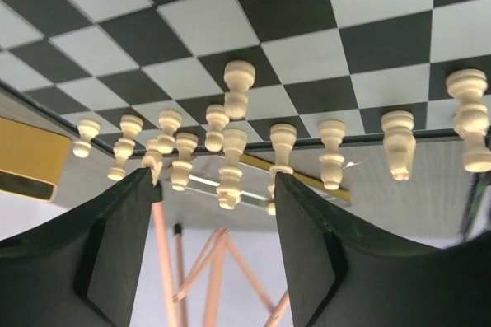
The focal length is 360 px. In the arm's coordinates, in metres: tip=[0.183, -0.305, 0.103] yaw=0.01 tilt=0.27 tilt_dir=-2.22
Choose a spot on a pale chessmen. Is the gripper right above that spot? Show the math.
Pale chessmen: pixel (466, 81)
Spot straight below the gripper: (232, 55)
Error right in the picture: about 0.109 m
Error up in the picture: about 0.008 m (as if seen from straight overhead; perspective puts the point's pixel below the landing spot)
Picture right, in the arm's axes = (cos(yaw), sin(yaw)) = (cos(0.01), sin(0.01)) = (1.000, 0.010)
Picture up, in the arm's axes = (-sin(yaw), cos(yaw)) = (-0.010, 1.000)
Move = error right * picture right + error up * picture up = 0.109 * (1.000, 0.010) + 0.008 * (-0.010, 1.000) = (0.109, 0.009) m
Target = tip + move = (0.183, -0.305) + (0.109, 0.009) = (0.292, -0.296) m
Length of the move = sqrt(0.109^2 + 0.009^2) = 0.109 m
Lined up (within 0.02 m)? 0.109 >= 0.02, so no
